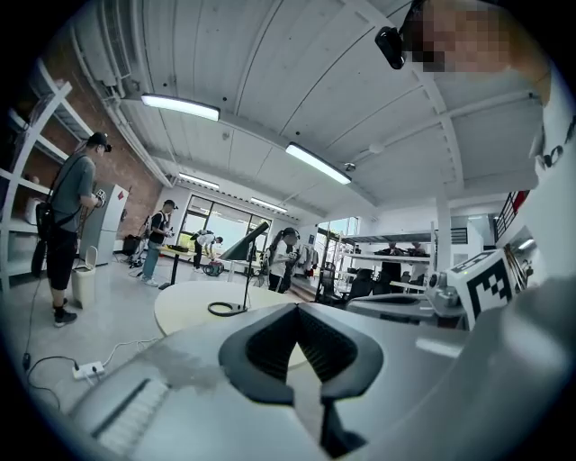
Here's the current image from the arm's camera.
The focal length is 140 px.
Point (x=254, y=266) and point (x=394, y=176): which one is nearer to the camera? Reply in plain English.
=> point (x=394, y=176)
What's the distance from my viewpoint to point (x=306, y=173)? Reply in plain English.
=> Close to 2.55m.
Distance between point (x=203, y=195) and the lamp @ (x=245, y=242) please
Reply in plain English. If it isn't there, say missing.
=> That's roughly 4.83m.
